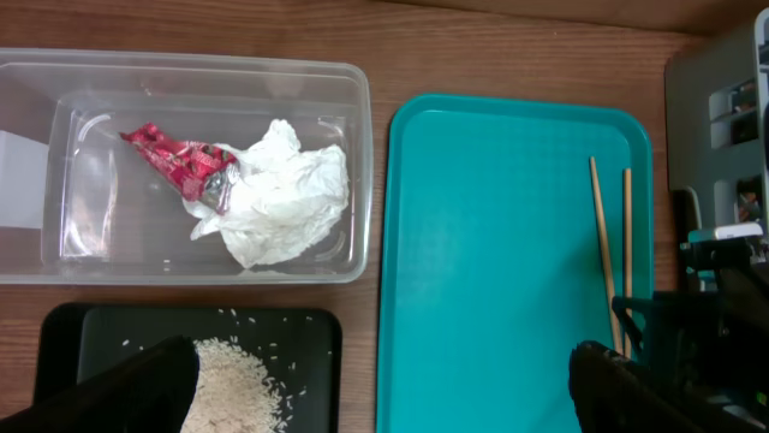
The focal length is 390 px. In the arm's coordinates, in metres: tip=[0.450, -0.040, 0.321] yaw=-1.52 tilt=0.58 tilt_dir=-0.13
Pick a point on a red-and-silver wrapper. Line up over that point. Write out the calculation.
Red-and-silver wrapper: pixel (194, 164)
Spot straight below the gripper: (348, 283)
Offset right in the picture ≈ -0.147 m
Offset up in the picture ≈ 0.111 m
Picture right, in the arm's axes = (cos(yaw), sin(yaw)) = (cos(-1.52), sin(-1.52)) = (0.051, -0.999)
Picture up, in the arm's axes = (-sin(yaw), cos(yaw)) = (0.999, 0.051)
Move = offset right · picture right + offset up · picture up = -0.147 · (0.051, -0.999) + 0.111 · (0.999, 0.051) = (0.103, 0.153) m
New position = tip + move = (0.450, -0.040) + (0.103, 0.153) = (0.553, 0.113) m
Distance to move = √(0.103² + 0.153²) = 0.184 m
Lined up already (within 0.02 m)? 0.184 ≥ 0.02, so no
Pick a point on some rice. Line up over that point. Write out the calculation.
Rice: pixel (236, 403)
Spot straight below the gripper: (348, 283)
Offset right in the picture ≈ -0.109 m
Offset up in the picture ≈ -0.119 m
Picture right, in the arm's axes = (cos(yaw), sin(yaw)) = (cos(-1.52), sin(-1.52)) = (0.051, -0.999)
Picture up, in the arm's axes = (-sin(yaw), cos(yaw)) = (0.999, 0.051)
Move = offset right · picture right + offset up · picture up = -0.109 · (0.051, -0.999) + (-0.119) · (0.999, 0.051) = (-0.124, 0.103) m
New position = tip + move = (0.450, -0.040) + (-0.124, 0.103) = (0.326, 0.063) m
Distance to move = √((-0.124)² + 0.103²) = 0.161 m
Lined up already (within 0.02 m)? 0.161 ≥ 0.02, so no
